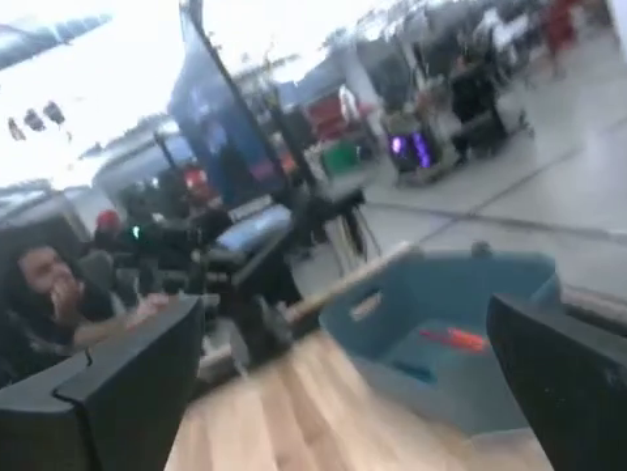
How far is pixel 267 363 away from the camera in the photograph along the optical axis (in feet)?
2.653

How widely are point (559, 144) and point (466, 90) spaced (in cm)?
119.9

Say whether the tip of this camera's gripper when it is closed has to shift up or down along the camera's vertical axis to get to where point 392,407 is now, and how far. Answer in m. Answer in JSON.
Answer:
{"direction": "down", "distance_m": 0.197}

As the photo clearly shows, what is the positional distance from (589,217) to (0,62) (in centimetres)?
470.1

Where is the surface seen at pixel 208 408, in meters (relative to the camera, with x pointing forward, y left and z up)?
(0.747, 0.188, -0.308)

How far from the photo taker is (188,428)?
716 mm

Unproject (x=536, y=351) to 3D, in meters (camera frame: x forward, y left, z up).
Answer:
(0.087, -0.046, -0.024)

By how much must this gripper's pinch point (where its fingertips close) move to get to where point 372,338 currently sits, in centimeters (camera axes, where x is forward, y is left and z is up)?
(51.5, -7.8, -13.2)

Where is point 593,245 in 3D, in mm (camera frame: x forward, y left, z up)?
(2280, -1498, -53)

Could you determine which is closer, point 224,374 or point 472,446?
point 472,446

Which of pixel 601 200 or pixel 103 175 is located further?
pixel 103 175

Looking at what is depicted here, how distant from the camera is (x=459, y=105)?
183.26 inches

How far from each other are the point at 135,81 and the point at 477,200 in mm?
3414

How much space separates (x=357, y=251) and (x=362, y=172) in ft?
12.049

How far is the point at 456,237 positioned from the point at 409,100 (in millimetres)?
2277

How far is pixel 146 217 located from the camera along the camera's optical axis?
704 mm

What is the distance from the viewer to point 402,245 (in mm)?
1009

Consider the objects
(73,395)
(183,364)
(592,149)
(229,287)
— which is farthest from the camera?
(592,149)

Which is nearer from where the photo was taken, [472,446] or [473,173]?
[472,446]

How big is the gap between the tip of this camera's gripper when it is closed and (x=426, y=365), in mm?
508

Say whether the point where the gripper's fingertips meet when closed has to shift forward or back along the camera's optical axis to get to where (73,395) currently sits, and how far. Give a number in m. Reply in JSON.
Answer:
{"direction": "back", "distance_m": 0.050}

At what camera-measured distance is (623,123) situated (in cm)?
370.6

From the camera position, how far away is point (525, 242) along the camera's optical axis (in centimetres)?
266.2

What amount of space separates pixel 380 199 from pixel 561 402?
5.233 m

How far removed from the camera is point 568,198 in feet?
9.507

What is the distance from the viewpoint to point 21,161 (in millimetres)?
3862

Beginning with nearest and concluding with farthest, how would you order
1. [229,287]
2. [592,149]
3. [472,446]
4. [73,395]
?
[73,395] → [472,446] → [229,287] → [592,149]
